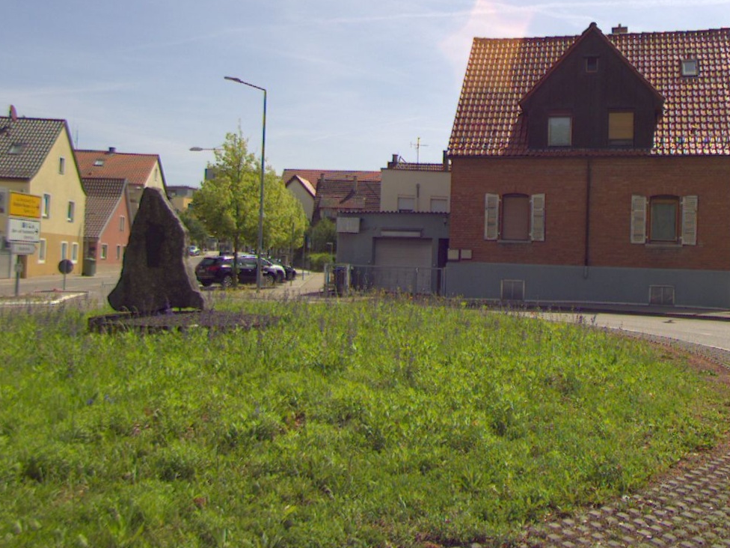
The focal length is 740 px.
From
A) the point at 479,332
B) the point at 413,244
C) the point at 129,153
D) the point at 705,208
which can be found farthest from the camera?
the point at 129,153

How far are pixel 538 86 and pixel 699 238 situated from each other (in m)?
7.12

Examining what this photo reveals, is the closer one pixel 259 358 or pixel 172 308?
pixel 259 358

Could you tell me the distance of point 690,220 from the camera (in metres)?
22.6

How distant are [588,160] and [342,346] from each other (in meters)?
18.4

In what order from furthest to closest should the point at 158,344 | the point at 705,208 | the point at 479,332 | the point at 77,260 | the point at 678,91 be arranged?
the point at 77,260
the point at 678,91
the point at 705,208
the point at 479,332
the point at 158,344

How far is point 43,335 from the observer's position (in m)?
7.67

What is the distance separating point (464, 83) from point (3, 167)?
2829 cm

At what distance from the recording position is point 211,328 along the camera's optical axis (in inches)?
288

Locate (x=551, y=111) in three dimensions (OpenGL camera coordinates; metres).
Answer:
(6.32, 5.24, -24.18)

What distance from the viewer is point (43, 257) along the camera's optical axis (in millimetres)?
45432

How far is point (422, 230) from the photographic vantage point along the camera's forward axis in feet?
91.9

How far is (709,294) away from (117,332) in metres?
19.6

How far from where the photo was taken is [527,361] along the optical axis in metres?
7.02

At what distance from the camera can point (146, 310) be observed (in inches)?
353

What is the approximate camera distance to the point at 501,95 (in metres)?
26.2

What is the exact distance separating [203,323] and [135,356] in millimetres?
1361

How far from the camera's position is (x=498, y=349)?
7634 mm

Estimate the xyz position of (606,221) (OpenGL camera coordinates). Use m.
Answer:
(7.90, 1.65, -23.46)

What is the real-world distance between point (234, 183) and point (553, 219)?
1711 cm

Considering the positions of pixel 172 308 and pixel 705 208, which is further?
pixel 705 208

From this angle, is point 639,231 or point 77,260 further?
point 77,260

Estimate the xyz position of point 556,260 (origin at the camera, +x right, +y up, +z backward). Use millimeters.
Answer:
(6393, 426, -23961)
